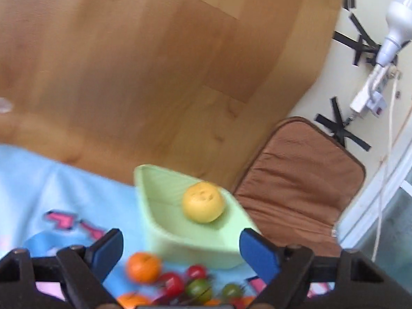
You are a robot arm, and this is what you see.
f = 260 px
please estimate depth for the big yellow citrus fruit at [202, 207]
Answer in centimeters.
38 cm
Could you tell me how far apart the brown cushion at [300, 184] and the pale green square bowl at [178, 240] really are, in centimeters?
38 cm
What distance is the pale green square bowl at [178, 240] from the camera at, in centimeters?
27 cm
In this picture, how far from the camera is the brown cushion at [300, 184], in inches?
21 in
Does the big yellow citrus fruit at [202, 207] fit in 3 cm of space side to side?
no
